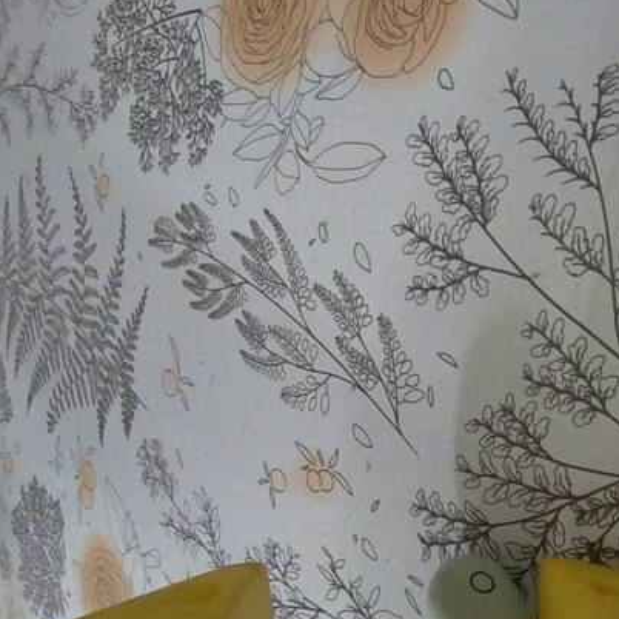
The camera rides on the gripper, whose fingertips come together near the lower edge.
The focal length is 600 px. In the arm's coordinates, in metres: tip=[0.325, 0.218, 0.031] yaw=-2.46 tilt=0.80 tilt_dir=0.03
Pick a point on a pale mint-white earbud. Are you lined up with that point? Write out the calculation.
Pale mint-white earbud: pixel (476, 604)
Spot straight below the gripper: (451, 568)
Error right in the image ~ 0.006 m
Error up in the image ~ -0.005 m
Image right, in the arm's axes = (cos(yaw), sin(yaw)) = (cos(-2.46), sin(-2.46)) = (-0.777, -0.630)
Image up, in the arm's axes = (-sin(yaw), cos(yaw)) = (0.630, -0.777)
Move = error right * image right + error up * image up = 0.006 * (-0.777, -0.630) + (-0.005) * (0.630, -0.777) = (-0.008, 0.000) m
Goal = tip + move = (0.325, 0.218) + (-0.008, 0.000) = (0.317, 0.218) m
Length of the move = sqrt((-0.008)**2 + 0.000**2) = 0.008 m
Lined up (within 0.02 m)? 0.008 < 0.02, so yes
